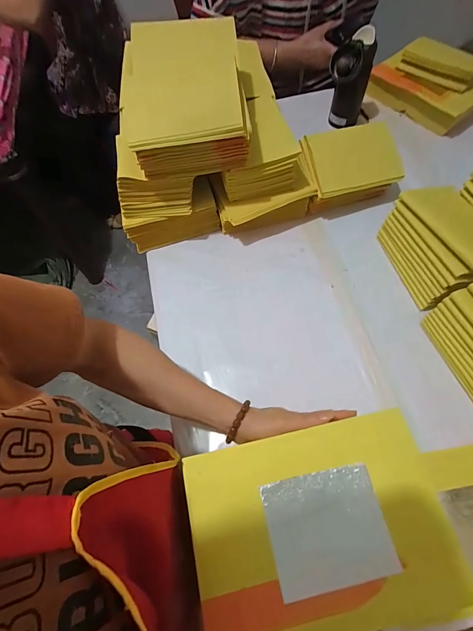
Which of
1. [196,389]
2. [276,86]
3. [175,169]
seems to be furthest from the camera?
[276,86]

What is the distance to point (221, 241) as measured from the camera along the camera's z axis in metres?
0.598

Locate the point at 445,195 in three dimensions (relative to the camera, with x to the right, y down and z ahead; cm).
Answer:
(33.0, -19.0, 49.3)

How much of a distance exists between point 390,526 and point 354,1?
1112 mm

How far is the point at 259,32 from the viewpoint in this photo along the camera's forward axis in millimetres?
760

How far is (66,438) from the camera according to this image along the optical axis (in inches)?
7.59

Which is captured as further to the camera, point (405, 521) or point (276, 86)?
point (276, 86)

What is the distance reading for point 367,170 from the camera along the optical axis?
0.563 m

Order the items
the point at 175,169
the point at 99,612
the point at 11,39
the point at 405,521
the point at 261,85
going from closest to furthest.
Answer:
1. the point at 99,612
2. the point at 405,521
3. the point at 175,169
4. the point at 261,85
5. the point at 11,39

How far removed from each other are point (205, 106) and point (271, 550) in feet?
2.752

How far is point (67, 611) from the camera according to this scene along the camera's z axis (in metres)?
0.157

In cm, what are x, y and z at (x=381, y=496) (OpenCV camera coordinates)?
(13.5, 16.9, 29.2)

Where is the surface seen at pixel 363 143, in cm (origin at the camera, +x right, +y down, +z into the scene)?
(22.6, -30.6, 55.7)

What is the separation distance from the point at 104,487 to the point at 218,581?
15.3 cm

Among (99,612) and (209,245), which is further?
(209,245)

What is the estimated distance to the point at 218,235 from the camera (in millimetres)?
602

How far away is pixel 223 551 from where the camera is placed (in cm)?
27.7

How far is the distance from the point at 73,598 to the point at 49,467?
0.066 metres

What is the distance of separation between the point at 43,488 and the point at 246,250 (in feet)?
1.606

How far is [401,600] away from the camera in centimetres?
25.8

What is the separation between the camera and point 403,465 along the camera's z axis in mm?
300

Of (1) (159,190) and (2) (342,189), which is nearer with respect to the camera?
(1) (159,190)

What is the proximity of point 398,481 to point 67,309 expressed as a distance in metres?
0.348
